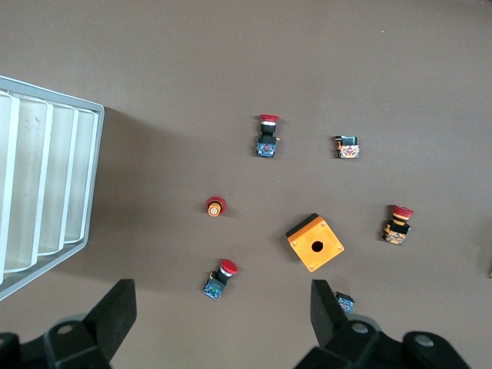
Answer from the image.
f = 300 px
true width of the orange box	7.7 centimetres
